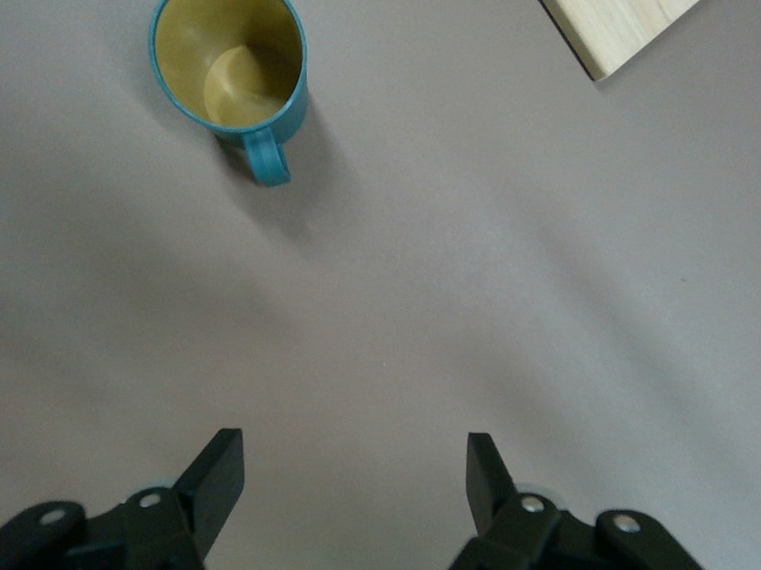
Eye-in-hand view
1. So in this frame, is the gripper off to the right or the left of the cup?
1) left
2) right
2)
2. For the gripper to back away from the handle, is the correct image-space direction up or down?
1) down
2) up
1)
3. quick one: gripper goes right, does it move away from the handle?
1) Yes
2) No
1)
